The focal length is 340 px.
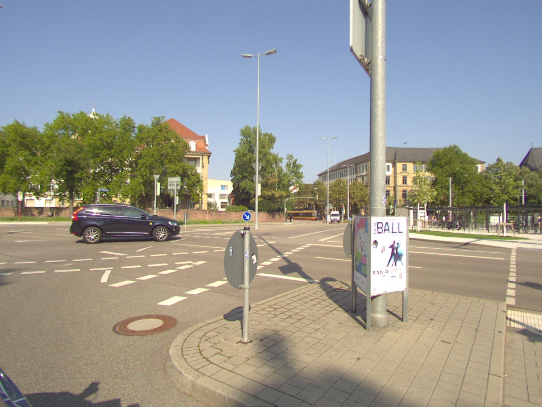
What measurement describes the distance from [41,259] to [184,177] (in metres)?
55.0

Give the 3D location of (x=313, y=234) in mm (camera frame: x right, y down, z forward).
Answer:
(2701, 1944, 21708)

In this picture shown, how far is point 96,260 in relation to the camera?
9.63m

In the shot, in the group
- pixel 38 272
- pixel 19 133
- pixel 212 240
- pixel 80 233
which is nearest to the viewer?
pixel 38 272

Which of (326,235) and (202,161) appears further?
(202,161)

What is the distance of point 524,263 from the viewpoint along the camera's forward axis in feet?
31.2

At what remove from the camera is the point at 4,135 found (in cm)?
5571

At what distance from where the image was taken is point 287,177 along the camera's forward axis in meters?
79.2

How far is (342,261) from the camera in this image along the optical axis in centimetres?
976

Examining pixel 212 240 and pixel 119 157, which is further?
pixel 119 157

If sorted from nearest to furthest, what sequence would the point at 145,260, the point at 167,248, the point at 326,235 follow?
1. the point at 145,260
2. the point at 167,248
3. the point at 326,235

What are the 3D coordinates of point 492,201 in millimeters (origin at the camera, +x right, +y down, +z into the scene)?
(15612, -140, 24417)

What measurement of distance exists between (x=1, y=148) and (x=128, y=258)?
61.4 metres

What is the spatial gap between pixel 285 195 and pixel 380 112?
2730 inches

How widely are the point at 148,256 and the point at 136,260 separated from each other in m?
0.79

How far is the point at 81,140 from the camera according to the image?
54658mm

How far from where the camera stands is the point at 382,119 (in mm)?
3922

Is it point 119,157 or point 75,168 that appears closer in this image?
point 75,168

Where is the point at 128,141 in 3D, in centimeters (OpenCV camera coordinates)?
(-2494, -1049, 5825)

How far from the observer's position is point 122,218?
14.2m

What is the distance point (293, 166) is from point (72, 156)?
4806 cm

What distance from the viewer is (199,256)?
35.0 ft

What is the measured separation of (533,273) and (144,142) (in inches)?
2424
